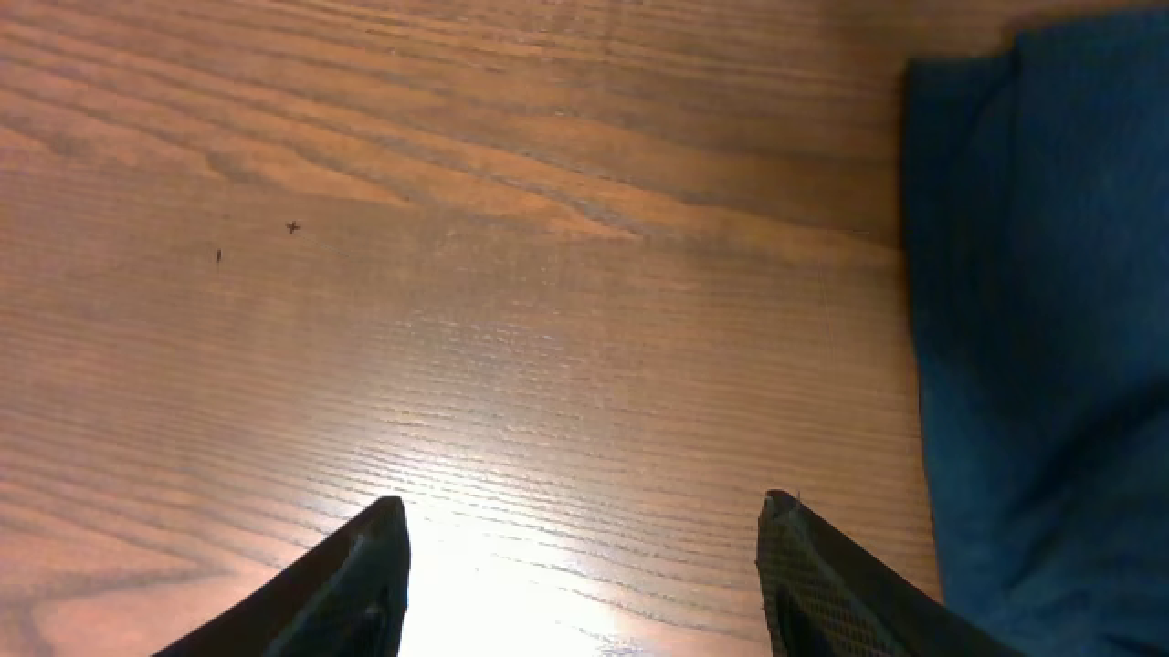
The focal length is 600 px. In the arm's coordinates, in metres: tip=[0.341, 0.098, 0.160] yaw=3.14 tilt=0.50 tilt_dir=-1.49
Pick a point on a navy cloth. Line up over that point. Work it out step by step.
Navy cloth: at (1036, 125)
Spot straight below the gripper: (598, 432)
Error right in the picture ~ 0.184 m
Error up in the picture ~ 0.130 m
Picture right, in the arm's axes = (cos(yaw), sin(yaw)) = (cos(3.14), sin(3.14)) = (-1.000, 0.002)
Picture up, in the arm's axes = (-sin(yaw), cos(yaw)) = (-0.002, -1.000)
Move = error right * picture right + error up * picture up = 0.184 * (-1.000, 0.002) + 0.130 * (-0.002, -1.000) = (-0.184, -0.130) m
Goal = tip + move = (0.341, 0.098) + (-0.184, -0.130) = (0.157, -0.032) m
Distance to move = sqrt((-0.184)**2 + (-0.130)**2) = 0.225 m
Lined up already (within 0.02 m)? 0.225 >= 0.02, so no
